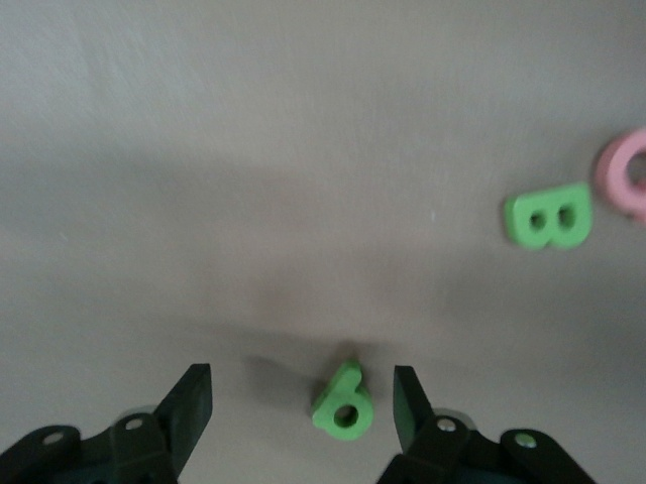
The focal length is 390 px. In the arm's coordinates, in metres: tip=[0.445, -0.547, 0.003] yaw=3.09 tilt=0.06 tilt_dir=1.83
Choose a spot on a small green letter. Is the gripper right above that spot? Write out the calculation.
Small green letter: at (343, 403)
Spot straight below the gripper: (302, 382)
Offset right in the picture ≈ 0.017 m
Offset up in the picture ≈ -0.004 m
Picture right, in the arm's axes = (cos(yaw), sin(yaw)) = (cos(3.09), sin(3.09)) = (-0.999, 0.052)
Picture up, in the arm's axes = (-sin(yaw), cos(yaw)) = (-0.052, -0.999)
Move = offset right * picture right + offset up * picture up = 0.017 * (-0.999, 0.052) + (-0.004) * (-0.052, -0.999) = (-0.017, 0.005) m
New position = tip + move = (0.445, -0.547) + (-0.017, 0.005) = (0.428, -0.542) m
Length of the move = sqrt((-0.017)^2 + 0.005^2) = 0.018 m
Lined up (within 0.02 m)? 0.018 < 0.02, so yes
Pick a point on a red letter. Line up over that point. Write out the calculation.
Red letter: at (626, 187)
Spot straight below the gripper: (302, 382)
Offset right in the picture ≈ 0.130 m
Offset up in the picture ≈ 0.085 m
Picture right, in the arm's axes = (cos(yaw), sin(yaw)) = (cos(3.09), sin(3.09)) = (-0.999, 0.052)
Picture up, in the arm's axes = (-sin(yaw), cos(yaw)) = (-0.052, -0.999)
Move = offset right * picture right + offset up * picture up = 0.130 * (-0.999, 0.052) + 0.085 * (-0.052, -0.999) = (-0.134, -0.078) m
New position = tip + move = (0.445, -0.547) + (-0.134, -0.078) = (0.311, -0.625) m
Length of the move = sqrt((-0.134)^2 + (-0.078)^2) = 0.155 m
Lined up already (within 0.02 m)? 0.155 >= 0.02, so no
